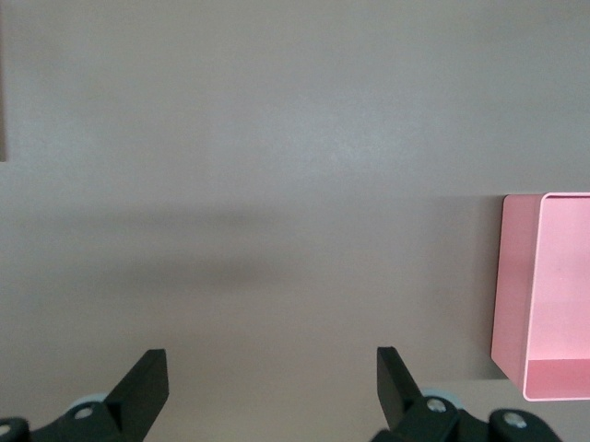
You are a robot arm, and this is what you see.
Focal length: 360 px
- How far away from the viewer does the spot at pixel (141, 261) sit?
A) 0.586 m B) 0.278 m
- A) 0.586 m
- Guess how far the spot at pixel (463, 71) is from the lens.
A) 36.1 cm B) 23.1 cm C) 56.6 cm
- C) 56.6 cm
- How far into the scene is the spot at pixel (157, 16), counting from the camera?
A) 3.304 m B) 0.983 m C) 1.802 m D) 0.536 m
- D) 0.536 m
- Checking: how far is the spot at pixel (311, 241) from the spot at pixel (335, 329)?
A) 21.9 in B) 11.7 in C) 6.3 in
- C) 6.3 in
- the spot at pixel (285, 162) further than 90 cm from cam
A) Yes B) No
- B) No
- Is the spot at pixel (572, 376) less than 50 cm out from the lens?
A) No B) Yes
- A) No
